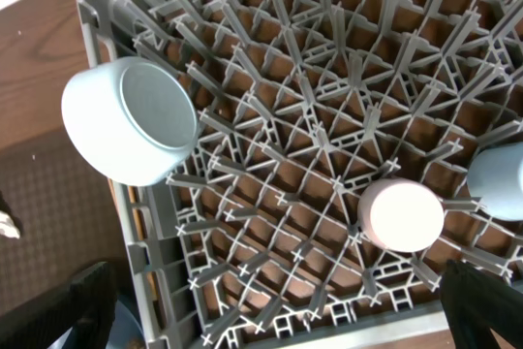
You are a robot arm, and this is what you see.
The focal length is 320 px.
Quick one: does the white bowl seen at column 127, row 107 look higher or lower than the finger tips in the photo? higher
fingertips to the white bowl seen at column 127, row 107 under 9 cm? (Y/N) N
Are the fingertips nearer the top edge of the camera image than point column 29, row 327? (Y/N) Y
